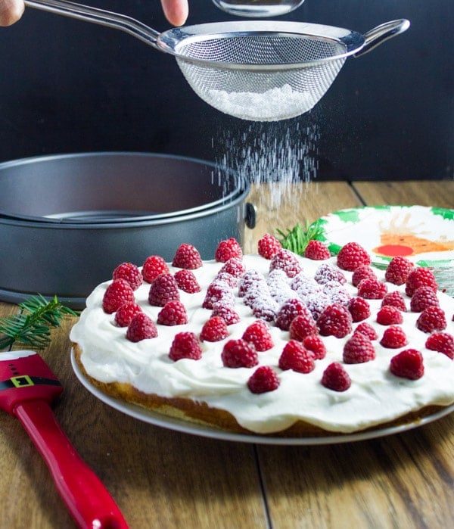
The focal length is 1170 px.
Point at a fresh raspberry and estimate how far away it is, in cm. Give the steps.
Location: (296, 358)
Endpoints: (282, 350), (315, 368)
Size in the image = sqrt((315 - 282)^2 + (368 - 350)^2) = 38 px
Real size ≈ 2.2 cm
Depth = focal length * real size / size in the image = 1170 * 2.2 / 38 = 67.7 cm
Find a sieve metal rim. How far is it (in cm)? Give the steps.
Location: (259, 31)
Endpoints: (156, 42), (365, 40)
Size in the image = sqrt((365 - 156)^2 + (42 - 40)^2) = 209 px
Real size ≈ 15.9 cm
Depth = focal length * real size / size in the image = 1170 * 15.9 / 209 = 89.0 cm
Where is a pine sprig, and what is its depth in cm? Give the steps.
Location: (299, 237)
Endpoints: (281, 244), (321, 228)
Size in the image = sqrt((321 - 281)^2 + (244 - 228)^2) = 43 px
Real size ≈ 3.5 cm
Depth = focal length * real size / size in the image = 1170 * 3.5 / 43 = 95.2 cm
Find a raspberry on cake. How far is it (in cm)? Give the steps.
Location: (239, 354)
Endpoints: (222, 352), (258, 357)
Size in the image = sqrt((258 - 222)^2 + (357 - 352)^2) = 36 px
Real size ≈ 2.1 cm
Depth = focal length * real size / size in the image = 1170 * 2.1 / 36 = 68.2 cm
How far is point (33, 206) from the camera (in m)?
1.008
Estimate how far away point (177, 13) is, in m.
0.903
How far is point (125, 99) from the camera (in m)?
1.192
